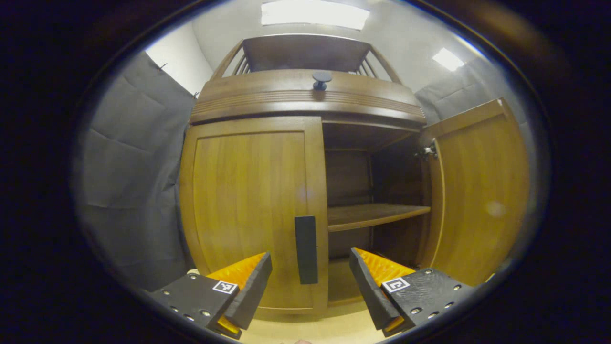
> Give the depth of the spot at <255, 103> relative to the camera. Report lengths in cm. Answer in JSON.
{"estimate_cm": 21.2}
> How far from the camera would you say the spot at <246, 271> is? Report lengths in cm. Answer in JSON.
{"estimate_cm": 9.0}
> Now determine: the spot at <229, 142> or the spot at <246, 278>, which is farther from the camera? Answer in JSON.
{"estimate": "spot at <229, 142>"}
> Compare the spot at <287, 103> with the spot at <369, 275>: which one is closer to the camera? Answer in JSON.
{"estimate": "spot at <369, 275>"}
> Estimate how far from the lens the spot at <242, 277> is. Report lengths in cm. Answer in JSON.
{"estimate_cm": 8.0}
